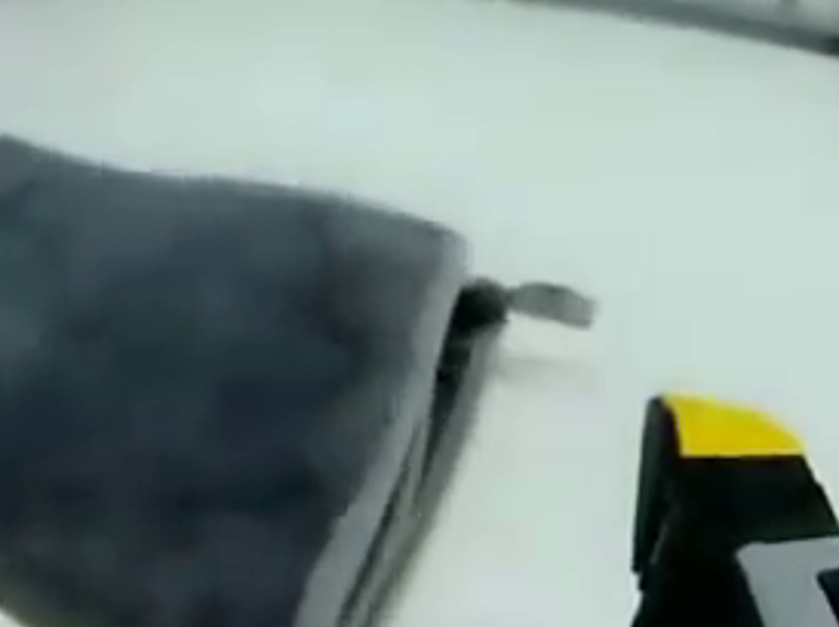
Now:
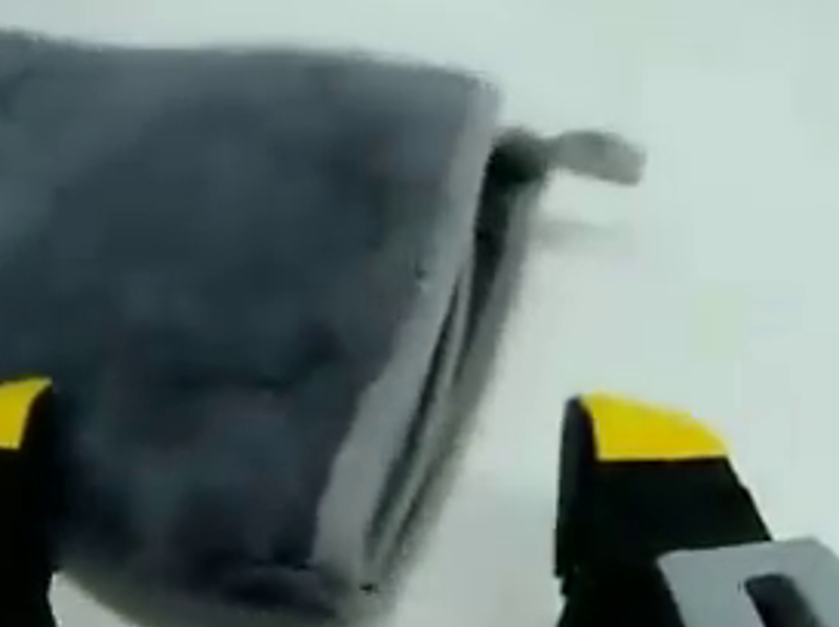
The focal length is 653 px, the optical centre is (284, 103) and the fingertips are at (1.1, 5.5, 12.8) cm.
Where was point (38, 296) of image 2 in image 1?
[46, 413]
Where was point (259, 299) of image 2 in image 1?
[246, 431]
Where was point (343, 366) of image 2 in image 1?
[317, 496]
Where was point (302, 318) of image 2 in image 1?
[283, 450]
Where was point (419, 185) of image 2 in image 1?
[390, 335]
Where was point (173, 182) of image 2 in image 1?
[168, 313]
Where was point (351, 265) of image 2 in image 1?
[328, 405]
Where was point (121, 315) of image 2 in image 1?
[123, 438]
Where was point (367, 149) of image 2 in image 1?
[347, 295]
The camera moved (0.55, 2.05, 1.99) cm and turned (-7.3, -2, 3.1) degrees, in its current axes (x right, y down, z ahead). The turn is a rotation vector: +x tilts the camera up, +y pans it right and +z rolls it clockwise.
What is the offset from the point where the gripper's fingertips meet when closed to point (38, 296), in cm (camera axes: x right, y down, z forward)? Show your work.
Match in image 1: (46, 413)
Lens distortion: too large to triangulate
Estimated depth ≈ 15.0 cm
Right of the camera ≈ -6.2 cm
Down from the camera ≈ 4.8 cm
From the fingertips = (right, down, depth) − fingertips = (-6.2, 4.8, 15.0) − (1.1, 5.5, 12.8) = (-7.3, -0.7, 2.2) cm
Would the fingertips close on that exact spot? no
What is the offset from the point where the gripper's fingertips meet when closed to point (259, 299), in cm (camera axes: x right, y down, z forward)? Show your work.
Match in image 1: (246, 431)
Lens distortion: too large to triangulate
Estimated depth ≈ 14.2 cm
Right of the camera = (x − centre x) × depth / focal length = (259 − 284) × 14.2 / 653 = -0.5 cm
Down from the camera = (y − centre y) × depth / focal length = (299 − 103) × 14.2 / 653 = 4.3 cm
From the fingertips = (right, down, depth) − fingertips = (-0.5, 4.3, 14.2) − (1.1, 5.5, 12.8) = (-1.6, -1.2, 1.4) cm
Would the fingertips close on that exact spot? maybe
